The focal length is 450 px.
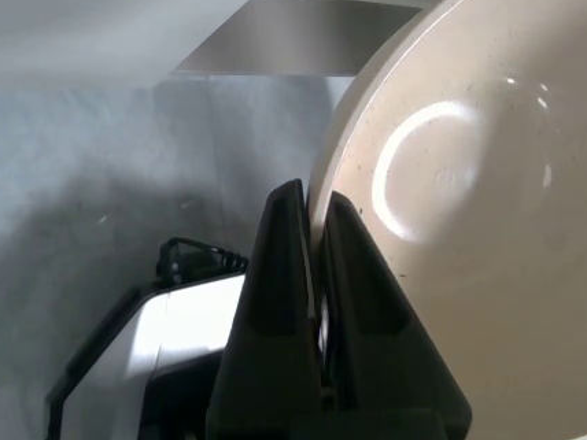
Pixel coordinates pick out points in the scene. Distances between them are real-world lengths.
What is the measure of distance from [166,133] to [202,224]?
16.3cm

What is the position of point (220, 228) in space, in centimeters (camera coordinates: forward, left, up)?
(78.9, 13.0, -1.4)

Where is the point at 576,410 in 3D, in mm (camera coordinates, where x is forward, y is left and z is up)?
(173, -108, -73)

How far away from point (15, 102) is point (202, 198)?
0.306 m

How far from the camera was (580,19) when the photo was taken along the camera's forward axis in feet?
0.504

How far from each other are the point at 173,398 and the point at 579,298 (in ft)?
1.526

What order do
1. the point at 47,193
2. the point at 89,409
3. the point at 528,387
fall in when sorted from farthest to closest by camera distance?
the point at 47,193, the point at 89,409, the point at 528,387

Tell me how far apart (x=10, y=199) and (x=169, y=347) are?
0.322 metres

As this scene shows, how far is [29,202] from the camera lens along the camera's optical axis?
24.50 inches

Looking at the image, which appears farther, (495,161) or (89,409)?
(89,409)

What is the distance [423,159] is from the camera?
0.589 feet

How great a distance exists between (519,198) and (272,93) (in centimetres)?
67.2

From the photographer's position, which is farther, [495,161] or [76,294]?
[76,294]

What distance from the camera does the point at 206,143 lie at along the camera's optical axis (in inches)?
29.80

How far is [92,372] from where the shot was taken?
0.486 meters

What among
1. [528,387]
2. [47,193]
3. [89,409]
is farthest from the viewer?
[47,193]

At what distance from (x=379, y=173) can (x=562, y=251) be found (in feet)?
0.300

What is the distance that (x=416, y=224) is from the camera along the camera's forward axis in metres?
0.188

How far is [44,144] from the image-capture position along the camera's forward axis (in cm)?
62.4

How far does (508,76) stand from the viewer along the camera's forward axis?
0.169m

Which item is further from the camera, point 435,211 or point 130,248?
point 130,248

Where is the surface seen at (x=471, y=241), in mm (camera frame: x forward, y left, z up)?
(196, -76, -9)

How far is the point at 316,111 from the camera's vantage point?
2.862 ft
